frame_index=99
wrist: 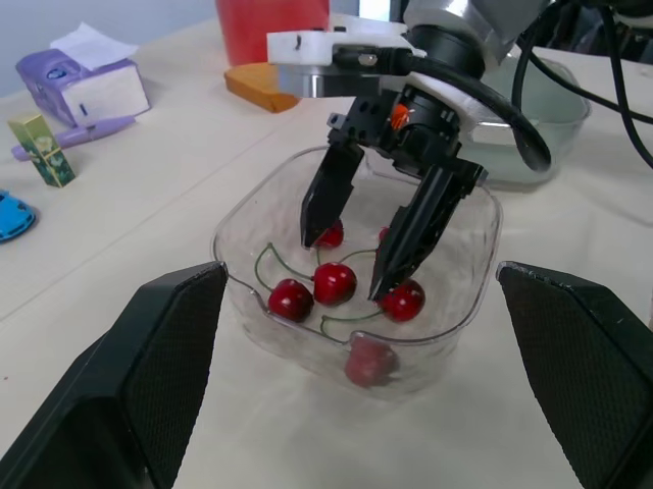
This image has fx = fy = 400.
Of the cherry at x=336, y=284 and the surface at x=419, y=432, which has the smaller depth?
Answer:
surface at x=419, y=432
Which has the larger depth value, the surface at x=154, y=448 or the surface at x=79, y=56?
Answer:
surface at x=79, y=56
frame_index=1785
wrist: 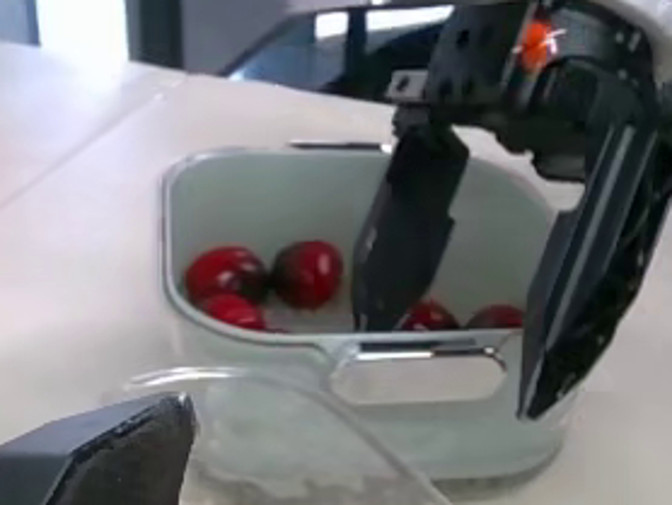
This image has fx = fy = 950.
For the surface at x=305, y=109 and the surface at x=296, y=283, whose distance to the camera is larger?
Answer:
surface at x=305, y=109
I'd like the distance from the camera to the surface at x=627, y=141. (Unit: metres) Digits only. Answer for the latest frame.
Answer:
0.223
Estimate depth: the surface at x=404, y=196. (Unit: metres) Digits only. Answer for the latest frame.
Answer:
0.332
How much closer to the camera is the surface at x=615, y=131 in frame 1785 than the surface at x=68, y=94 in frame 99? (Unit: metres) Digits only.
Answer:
0.212
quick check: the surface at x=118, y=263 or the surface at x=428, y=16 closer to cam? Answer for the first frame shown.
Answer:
surface at x=428, y=16
